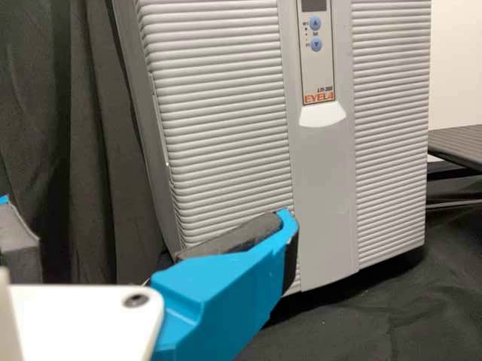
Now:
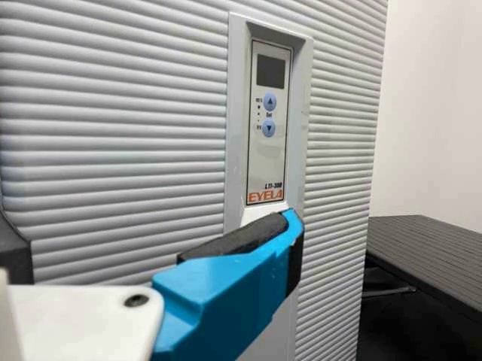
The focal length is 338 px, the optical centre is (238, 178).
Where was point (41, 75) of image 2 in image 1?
[164, 32]
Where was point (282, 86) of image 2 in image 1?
[324, 9]
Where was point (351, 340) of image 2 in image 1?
[416, 219]
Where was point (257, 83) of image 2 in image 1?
[303, 10]
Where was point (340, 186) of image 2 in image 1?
[391, 86]
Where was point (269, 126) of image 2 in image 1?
[316, 43]
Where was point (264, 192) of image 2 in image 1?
[317, 94]
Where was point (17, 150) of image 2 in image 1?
[159, 77]
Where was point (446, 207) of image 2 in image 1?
out of view
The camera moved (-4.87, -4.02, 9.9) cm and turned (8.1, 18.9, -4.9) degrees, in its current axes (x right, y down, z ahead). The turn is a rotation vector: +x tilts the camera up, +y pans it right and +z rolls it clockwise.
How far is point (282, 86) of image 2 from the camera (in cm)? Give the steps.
Same point in image 1: (324, 9)
Lens distortion: small
Without the rotation = (324, 9) rotated by (-8.1, -18.9, 4.9) degrees = (220, 72)
Parallax in x = 220 - 282 = -62 px
Pixels from centre = 220 - 238 = -18 px
Depth = (focal length × move right - pixels from centre × move ahead) / parallax = (338 × (-4.87) - (-18) × 9.9) / (-62) = (-1646.06 - (-178.2)) / (-62) = -1467.86 / (-62) = 23.7 cm
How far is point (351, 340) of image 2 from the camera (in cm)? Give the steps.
Same point in image 1: (416, 219)
Lens distortion: small
Without the rotation = (416, 219) rotated by (-8.1, -18.9, 4.9) degrees = (288, 272)
Parallax in y = 272 - 340 = -68 px
Pixels from centre = 272 - 178 = 94 px
Depth = (focal length × move down - pixels from centre × move ahead) / parallax = (338 × (-4.02) - 94 × 9.9) / (-68) = (-1358.76 - 930.6) / (-68) = -2289.36 / (-68) = 33.7 cm
